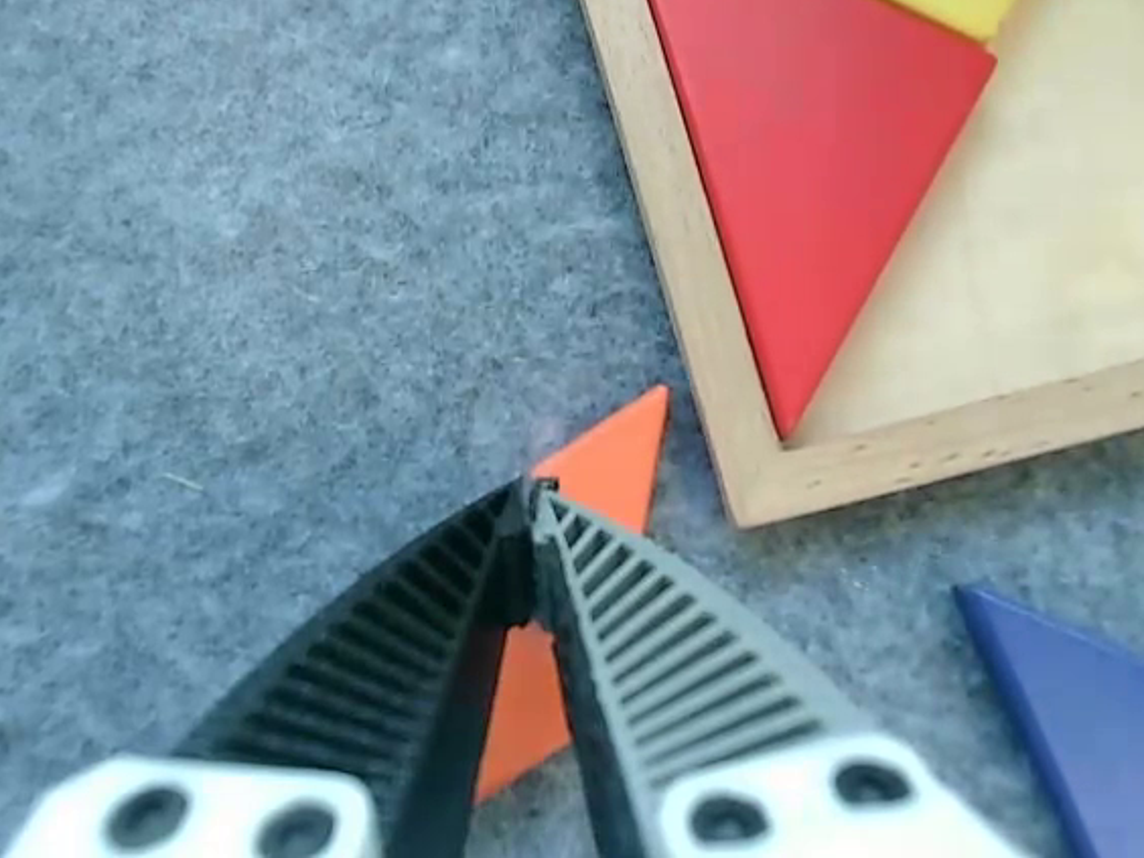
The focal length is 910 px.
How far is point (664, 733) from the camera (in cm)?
8.1
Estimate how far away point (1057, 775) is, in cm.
12.5
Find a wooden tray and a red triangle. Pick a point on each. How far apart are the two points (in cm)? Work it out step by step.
Wooden tray: pixel (1043, 315), depth ≈ 14.1 cm
Red triangle: pixel (826, 98), depth ≈ 14.1 cm
Gap in the image plane ≈ 4.7 cm
Depth gap = 14.1 − 14.1 = 0.0 cm
Straight-line distance = √(gap in the image plane² + depth gap²) = √(4.7² + 0.0²) = 4.7 cm
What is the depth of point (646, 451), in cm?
13.6
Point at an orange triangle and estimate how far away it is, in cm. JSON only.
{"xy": [605, 471], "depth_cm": 13.6}
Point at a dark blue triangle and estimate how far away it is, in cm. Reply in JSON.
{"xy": [1124, 735], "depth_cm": 12.5}
